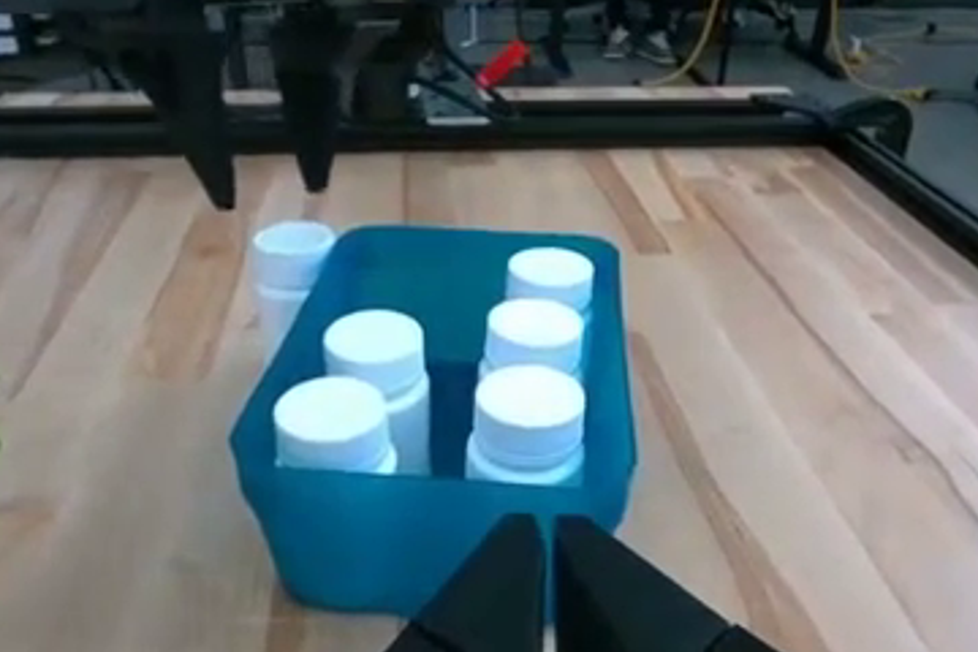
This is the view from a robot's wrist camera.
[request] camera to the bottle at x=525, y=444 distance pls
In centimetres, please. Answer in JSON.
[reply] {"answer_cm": 27.5}
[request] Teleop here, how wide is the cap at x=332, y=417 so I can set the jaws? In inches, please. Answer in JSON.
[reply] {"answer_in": 1.4}
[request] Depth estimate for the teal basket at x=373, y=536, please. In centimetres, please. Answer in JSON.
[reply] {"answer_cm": 27.4}
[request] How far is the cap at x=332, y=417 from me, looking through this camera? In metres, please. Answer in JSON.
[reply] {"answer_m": 0.278}
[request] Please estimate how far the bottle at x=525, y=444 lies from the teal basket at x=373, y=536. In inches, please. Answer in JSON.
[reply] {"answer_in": 2.2}
